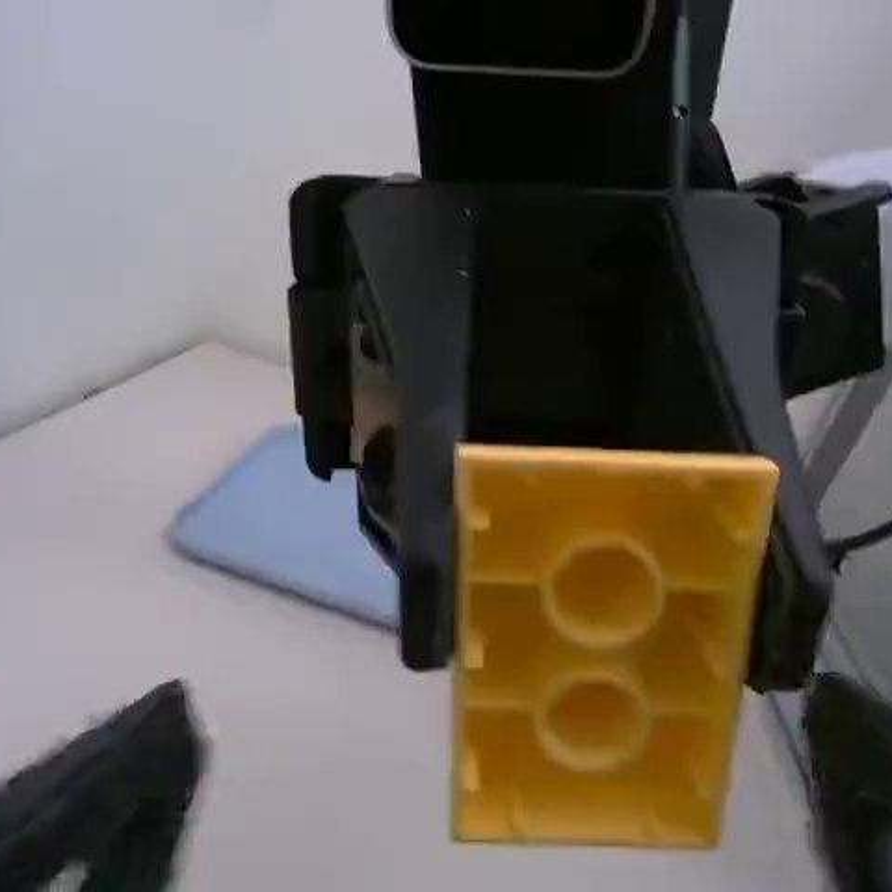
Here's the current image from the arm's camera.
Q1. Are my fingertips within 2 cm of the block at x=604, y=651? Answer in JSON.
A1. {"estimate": false}

